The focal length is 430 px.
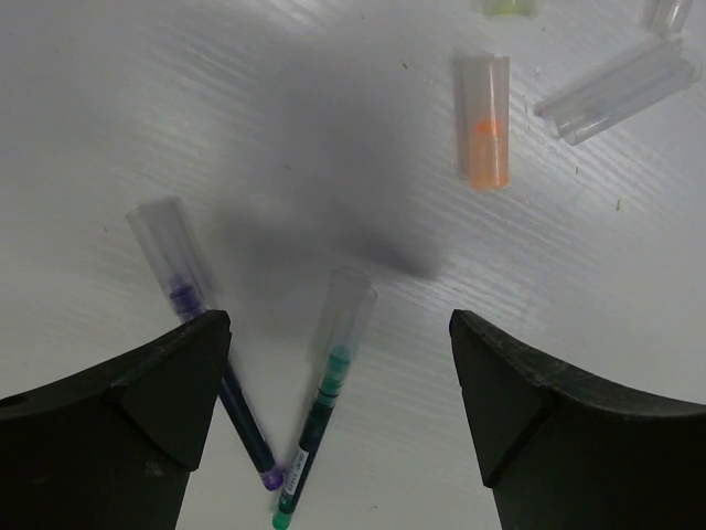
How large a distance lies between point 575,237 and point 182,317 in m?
0.148

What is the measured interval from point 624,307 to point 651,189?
4.9 centimetres

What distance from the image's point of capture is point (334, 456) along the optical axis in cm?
20.3

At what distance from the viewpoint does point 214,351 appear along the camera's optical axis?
0.450 feet

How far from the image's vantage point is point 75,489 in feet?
0.231

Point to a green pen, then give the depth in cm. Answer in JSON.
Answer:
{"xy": [314, 425], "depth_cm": 18.6}

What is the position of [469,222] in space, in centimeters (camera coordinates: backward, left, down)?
(-15.3, -4.0, -1.7)

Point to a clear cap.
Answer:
[166, 237]

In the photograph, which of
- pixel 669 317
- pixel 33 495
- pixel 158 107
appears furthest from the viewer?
pixel 669 317

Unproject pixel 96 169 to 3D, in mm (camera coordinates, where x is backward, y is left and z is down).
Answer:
(-139, 84, -33)

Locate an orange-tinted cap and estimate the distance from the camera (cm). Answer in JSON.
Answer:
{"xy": [485, 123], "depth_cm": 13.8}

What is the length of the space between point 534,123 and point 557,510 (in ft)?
0.368

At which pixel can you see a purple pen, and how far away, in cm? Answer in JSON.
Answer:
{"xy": [252, 435], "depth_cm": 18.6}

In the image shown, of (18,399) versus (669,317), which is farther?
(669,317)

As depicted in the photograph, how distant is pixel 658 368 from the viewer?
0.189m

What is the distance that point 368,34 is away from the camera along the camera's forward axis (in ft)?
0.411

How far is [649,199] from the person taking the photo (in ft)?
0.501

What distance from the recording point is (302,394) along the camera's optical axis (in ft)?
0.606

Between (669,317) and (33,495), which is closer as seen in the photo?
(33,495)

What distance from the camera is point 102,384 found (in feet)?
0.274

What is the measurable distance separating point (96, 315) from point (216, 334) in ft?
0.191
